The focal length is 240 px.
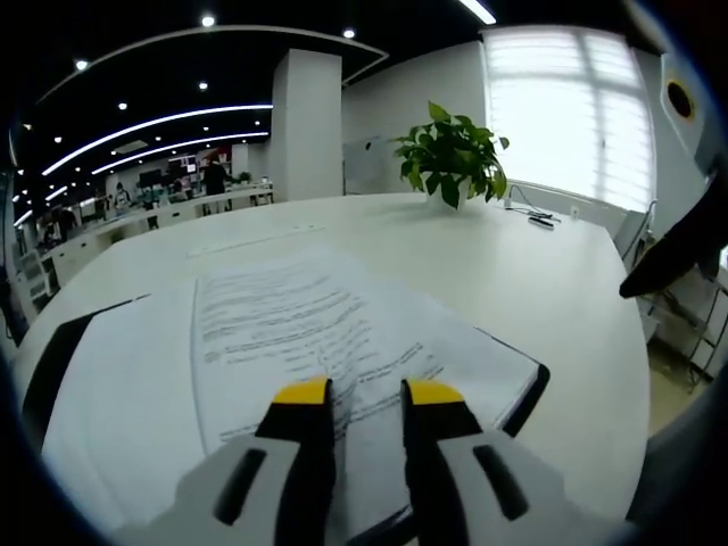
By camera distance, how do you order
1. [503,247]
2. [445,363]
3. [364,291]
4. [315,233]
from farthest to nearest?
[315,233] → [503,247] → [364,291] → [445,363]

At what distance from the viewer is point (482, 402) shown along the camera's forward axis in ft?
0.329

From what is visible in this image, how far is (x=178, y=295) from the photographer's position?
0.668ft

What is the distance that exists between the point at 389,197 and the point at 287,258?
0.896 m

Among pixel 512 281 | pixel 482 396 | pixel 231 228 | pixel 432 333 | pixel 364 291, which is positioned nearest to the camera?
pixel 482 396

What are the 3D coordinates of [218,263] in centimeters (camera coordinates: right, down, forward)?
(-22.3, -1.4, 31.3)

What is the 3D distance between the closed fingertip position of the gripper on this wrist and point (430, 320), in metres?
0.076

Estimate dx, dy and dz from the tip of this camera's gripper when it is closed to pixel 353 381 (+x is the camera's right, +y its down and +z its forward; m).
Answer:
(-0.011, 0.000, 0.005)

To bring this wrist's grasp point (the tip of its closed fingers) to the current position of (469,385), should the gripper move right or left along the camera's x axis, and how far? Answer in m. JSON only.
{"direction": "right", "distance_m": 0.053}

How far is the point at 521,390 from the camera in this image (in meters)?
0.103

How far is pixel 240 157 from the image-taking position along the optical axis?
5637 mm

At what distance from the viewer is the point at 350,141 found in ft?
11.119

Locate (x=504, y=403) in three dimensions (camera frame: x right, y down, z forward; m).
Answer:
(0.072, 0.068, 0.097)

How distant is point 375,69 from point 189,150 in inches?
219.42

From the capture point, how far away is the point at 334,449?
0.266 feet

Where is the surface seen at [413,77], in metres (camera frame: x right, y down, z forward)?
(0.612, -2.557, 2.332)

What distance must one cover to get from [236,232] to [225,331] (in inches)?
16.39

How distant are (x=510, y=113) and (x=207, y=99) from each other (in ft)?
16.645

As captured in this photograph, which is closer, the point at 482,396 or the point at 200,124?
the point at 482,396

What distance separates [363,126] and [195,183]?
3379 millimetres

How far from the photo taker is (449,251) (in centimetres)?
35.7

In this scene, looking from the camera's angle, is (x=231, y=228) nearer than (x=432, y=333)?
No

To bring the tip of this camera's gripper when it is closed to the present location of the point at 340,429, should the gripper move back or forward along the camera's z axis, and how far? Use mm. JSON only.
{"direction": "back", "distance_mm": 24}

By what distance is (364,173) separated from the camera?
3.284 meters

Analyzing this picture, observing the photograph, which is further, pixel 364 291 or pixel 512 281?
pixel 512 281

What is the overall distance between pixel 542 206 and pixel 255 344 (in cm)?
232.7

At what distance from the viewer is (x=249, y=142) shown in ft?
18.767
